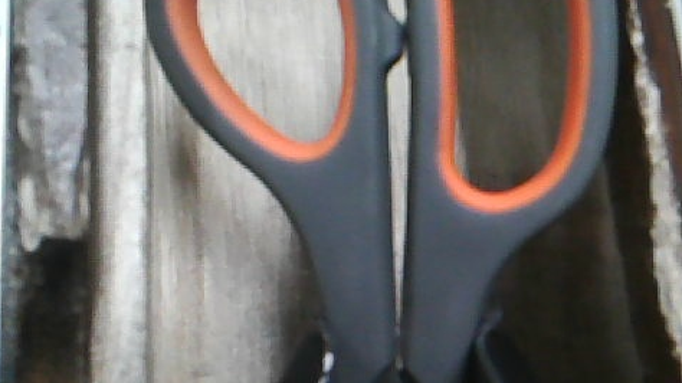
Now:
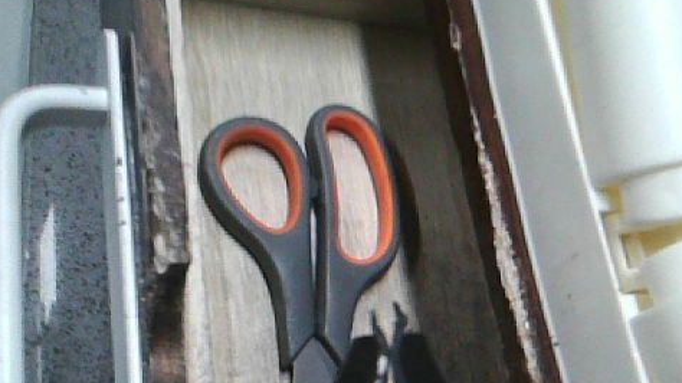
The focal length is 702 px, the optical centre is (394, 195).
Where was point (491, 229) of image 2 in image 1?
[650, 206]
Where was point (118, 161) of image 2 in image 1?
out of view
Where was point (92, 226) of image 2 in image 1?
hidden
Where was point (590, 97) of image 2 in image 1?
out of view
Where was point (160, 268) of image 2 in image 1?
[29, 241]
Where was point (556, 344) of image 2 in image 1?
out of view
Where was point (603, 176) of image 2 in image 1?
out of view
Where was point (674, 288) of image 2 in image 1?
out of view
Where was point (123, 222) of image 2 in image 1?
out of view
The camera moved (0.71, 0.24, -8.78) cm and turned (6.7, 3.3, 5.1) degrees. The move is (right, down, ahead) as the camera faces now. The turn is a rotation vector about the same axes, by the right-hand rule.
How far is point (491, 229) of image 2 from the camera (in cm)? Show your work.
In image 1: (650, 206)
Lens distortion: small
With the camera's turn undone = (650, 206) rotated by (-6.7, -3.3, -5.1) degrees = (610, 267)
Disparity in x = 610 − 491 = 119 px
Pixels from centre = 610 − 394 = 216 px
Depth = (focal length × move right − pixels from centre × move ahead) ÷ disparity = (702 × 0.71 − 216 × (-8.78)) ÷ 119 = (498.42 − (-1896.48)) ÷ 119 = 2394.9 ÷ 119 = 20.1 cm
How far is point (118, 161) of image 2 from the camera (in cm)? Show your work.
In image 1: out of view, so can't triangulate
Depth by eye ≈ 19.4 cm
